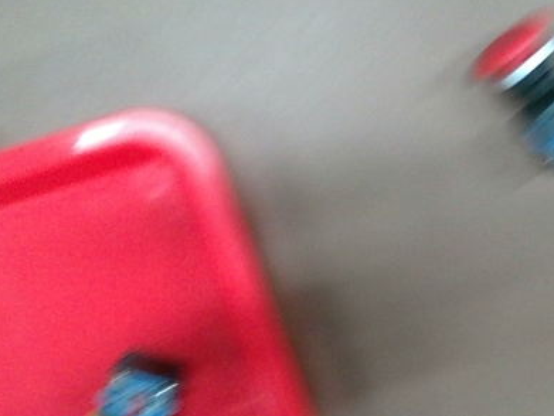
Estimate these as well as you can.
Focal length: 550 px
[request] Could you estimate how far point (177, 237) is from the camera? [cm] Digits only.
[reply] 29.6
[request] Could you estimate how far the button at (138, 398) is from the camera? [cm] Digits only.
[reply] 28.2
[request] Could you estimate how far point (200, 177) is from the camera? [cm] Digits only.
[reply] 26.6
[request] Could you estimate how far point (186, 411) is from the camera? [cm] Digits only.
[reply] 31.0
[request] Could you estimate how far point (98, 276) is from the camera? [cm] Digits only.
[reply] 29.8
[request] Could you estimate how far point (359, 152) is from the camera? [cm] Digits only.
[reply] 29.2
